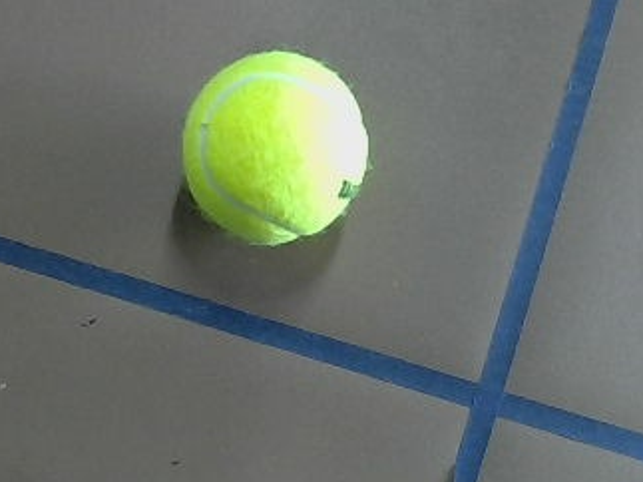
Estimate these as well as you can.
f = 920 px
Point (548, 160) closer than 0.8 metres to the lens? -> Yes.
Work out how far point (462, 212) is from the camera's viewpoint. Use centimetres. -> About 37.5 centimetres.
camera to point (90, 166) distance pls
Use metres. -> About 0.371 metres.
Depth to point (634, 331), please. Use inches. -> About 14.6 inches.
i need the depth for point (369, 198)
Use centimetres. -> About 37.4 centimetres.
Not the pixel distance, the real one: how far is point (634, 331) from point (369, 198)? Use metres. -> About 0.117 metres.
